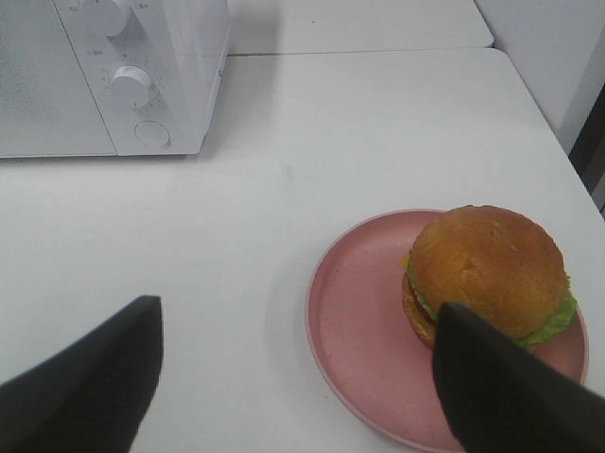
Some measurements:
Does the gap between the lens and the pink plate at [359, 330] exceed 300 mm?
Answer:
Yes.
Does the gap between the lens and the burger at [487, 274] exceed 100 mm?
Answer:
Yes.
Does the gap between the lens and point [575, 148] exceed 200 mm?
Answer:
Yes.
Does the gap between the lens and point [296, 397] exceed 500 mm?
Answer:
No.
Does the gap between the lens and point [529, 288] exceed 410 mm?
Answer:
No.
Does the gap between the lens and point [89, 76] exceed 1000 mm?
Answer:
No.
